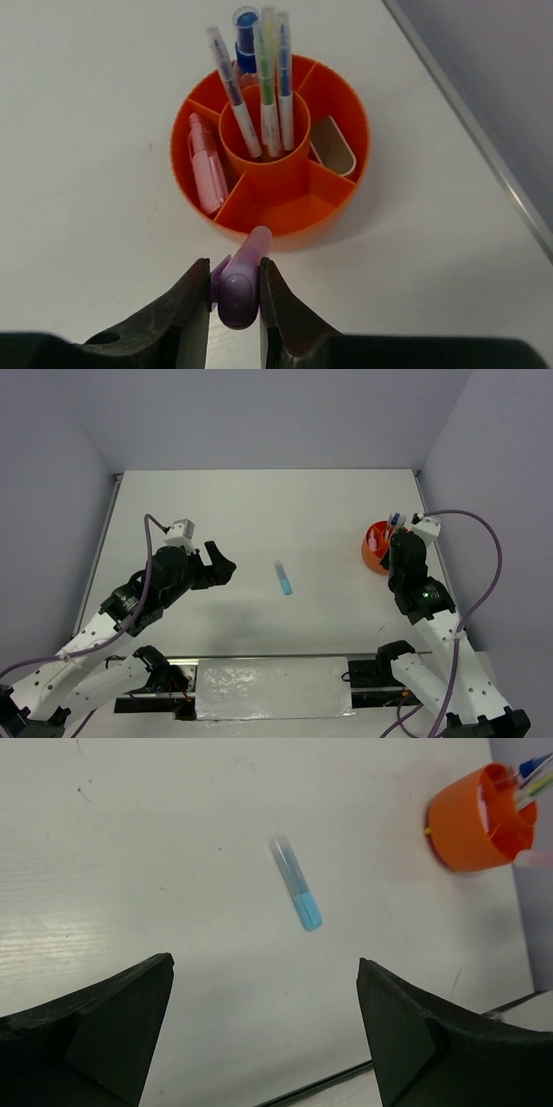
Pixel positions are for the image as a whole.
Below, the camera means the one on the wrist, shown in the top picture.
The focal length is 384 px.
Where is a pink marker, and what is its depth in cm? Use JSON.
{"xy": [205, 164], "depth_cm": 28.8}
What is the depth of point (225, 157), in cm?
31.2
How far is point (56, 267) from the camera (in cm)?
37.7
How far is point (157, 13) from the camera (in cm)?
44.3
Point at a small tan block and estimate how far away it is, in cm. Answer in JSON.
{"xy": [334, 144], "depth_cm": 30.5}
